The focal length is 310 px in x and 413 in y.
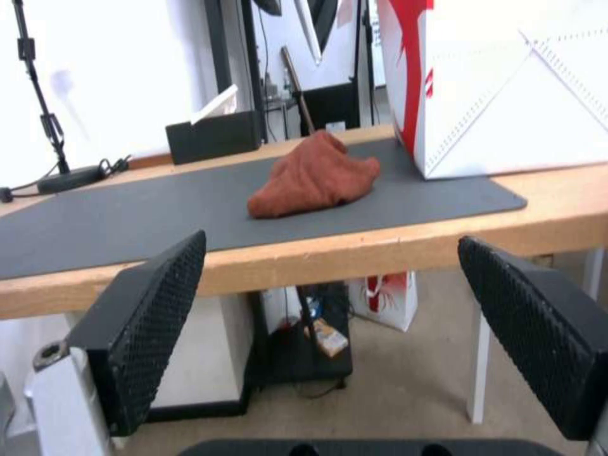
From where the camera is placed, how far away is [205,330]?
1114 millimetres

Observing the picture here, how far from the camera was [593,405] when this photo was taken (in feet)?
0.235

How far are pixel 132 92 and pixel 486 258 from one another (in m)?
0.987

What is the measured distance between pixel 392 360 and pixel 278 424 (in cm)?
49.4

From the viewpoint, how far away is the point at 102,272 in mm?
271

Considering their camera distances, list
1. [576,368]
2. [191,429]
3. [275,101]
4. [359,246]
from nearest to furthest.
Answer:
[576,368], [359,246], [191,429], [275,101]

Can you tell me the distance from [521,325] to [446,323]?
1.449m

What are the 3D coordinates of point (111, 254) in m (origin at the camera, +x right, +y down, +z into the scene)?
(-0.188, 0.016, 0.301)

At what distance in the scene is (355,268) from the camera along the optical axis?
0.826 feet

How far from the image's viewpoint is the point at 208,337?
112.0cm

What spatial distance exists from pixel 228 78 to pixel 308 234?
864 millimetres

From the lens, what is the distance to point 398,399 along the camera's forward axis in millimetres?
1121

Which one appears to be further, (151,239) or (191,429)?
(191,429)

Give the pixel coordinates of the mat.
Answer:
[127,215]

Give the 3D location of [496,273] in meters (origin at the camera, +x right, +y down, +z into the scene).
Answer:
(0.063, 0.010, 0.100)

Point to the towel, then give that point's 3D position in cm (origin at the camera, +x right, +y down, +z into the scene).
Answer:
(313,174), at (1.0, -4.5, 32.7)

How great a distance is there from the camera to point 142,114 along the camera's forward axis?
0.882 m

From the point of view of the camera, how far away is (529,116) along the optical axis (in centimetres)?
29.9

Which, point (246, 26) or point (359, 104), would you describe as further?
point (359, 104)
